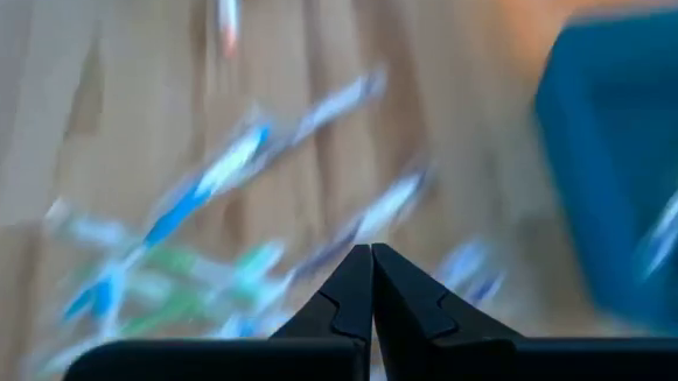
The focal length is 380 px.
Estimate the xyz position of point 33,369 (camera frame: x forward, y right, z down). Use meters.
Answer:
(0.256, -0.208, 0.122)

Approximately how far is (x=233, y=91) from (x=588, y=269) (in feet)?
0.930

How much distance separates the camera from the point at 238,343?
36mm

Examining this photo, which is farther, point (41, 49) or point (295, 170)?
point (41, 49)

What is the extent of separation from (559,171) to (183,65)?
0.303 metres

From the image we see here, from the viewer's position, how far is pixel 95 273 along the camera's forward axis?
26.6cm

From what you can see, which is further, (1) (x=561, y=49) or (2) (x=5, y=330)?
(2) (x=5, y=330)

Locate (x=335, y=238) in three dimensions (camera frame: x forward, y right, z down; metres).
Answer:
(0.259, -0.002, 0.033)

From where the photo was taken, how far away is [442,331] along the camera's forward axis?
0.193ft

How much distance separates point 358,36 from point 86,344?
0.990 feet

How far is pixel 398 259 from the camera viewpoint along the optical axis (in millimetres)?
92

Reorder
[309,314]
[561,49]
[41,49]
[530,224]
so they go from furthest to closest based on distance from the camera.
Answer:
[41,49]
[530,224]
[561,49]
[309,314]

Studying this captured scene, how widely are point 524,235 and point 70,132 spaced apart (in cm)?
36.1

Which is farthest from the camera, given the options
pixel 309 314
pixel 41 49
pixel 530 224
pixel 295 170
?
pixel 41 49

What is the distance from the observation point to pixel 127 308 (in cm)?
25.2

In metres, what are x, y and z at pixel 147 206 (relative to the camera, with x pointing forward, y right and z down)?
(0.285, -0.144, 0.012)

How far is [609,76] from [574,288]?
15.7cm

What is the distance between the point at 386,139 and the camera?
0.919ft

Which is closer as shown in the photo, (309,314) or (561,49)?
(309,314)

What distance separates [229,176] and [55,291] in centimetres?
15.1

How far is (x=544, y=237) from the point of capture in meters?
0.246

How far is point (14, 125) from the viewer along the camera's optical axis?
0.324m

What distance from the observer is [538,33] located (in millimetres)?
293
